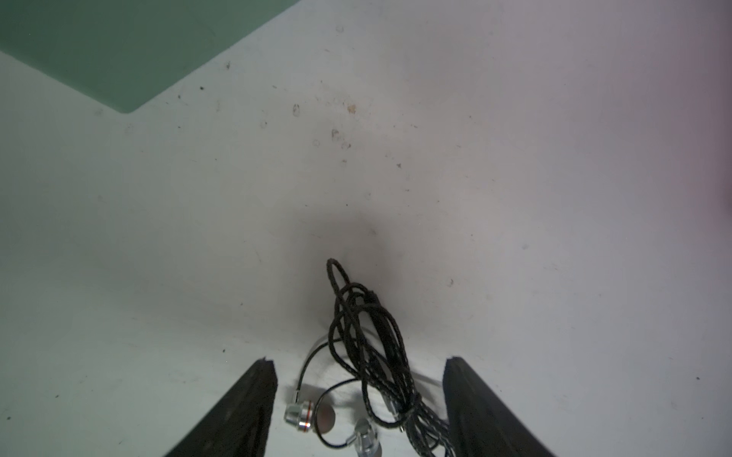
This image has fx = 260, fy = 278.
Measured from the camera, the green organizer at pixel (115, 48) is 0.089 meters away.
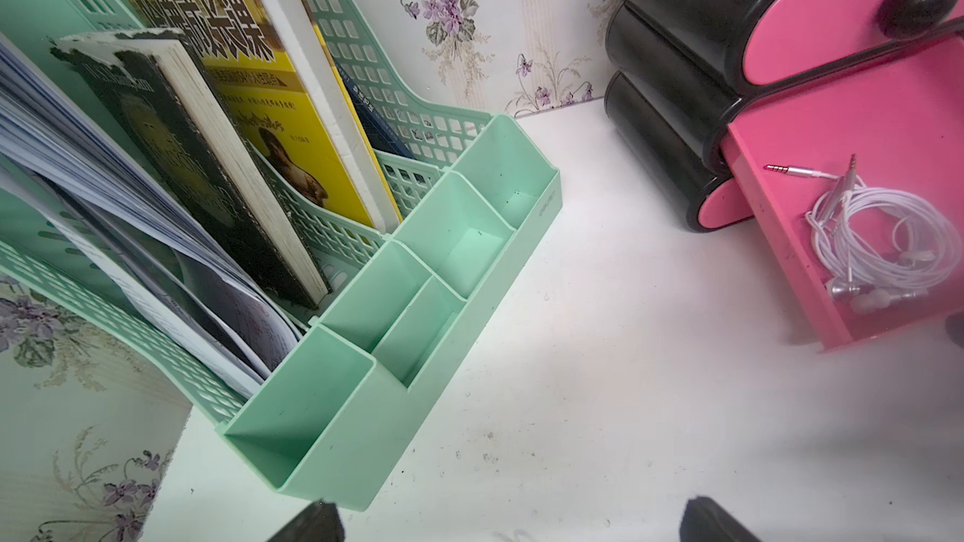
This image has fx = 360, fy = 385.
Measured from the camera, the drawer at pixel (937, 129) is 0.258 meters away.
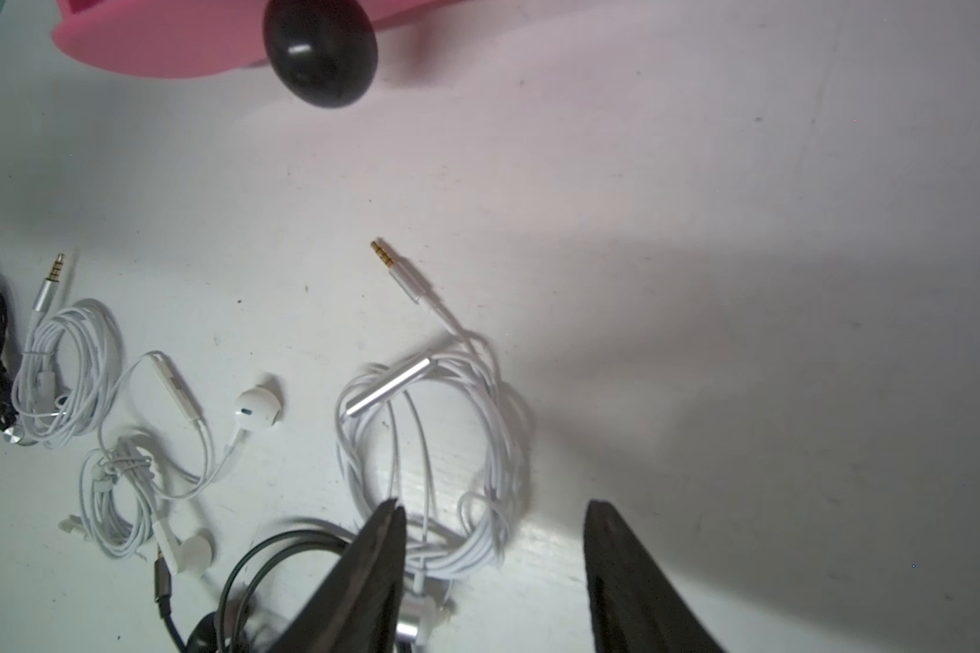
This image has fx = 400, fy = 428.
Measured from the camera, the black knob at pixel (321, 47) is 0.108 meters away.
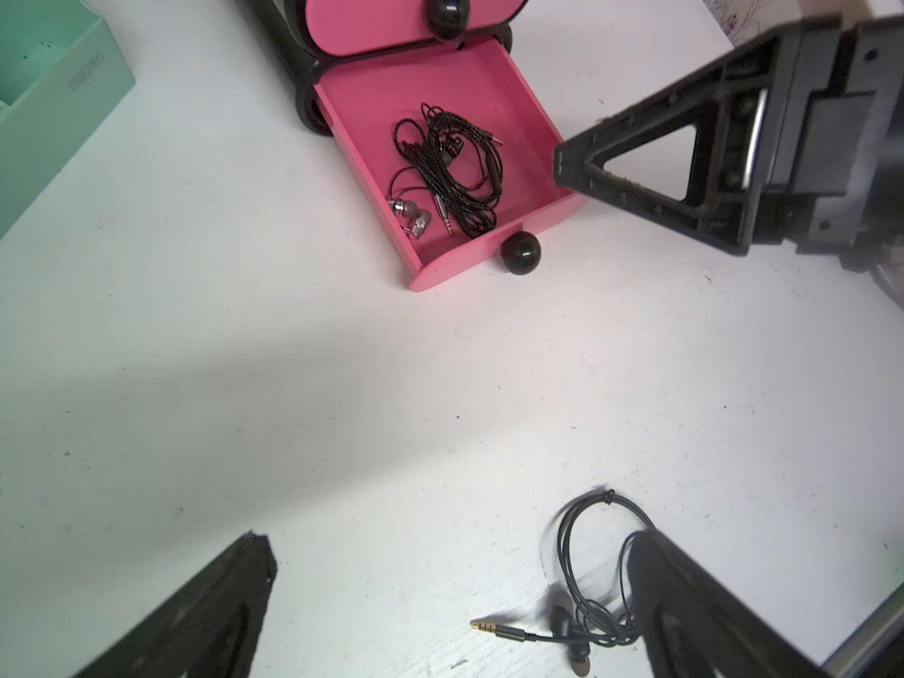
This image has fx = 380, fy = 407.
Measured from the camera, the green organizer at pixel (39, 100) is 0.217 meters away.
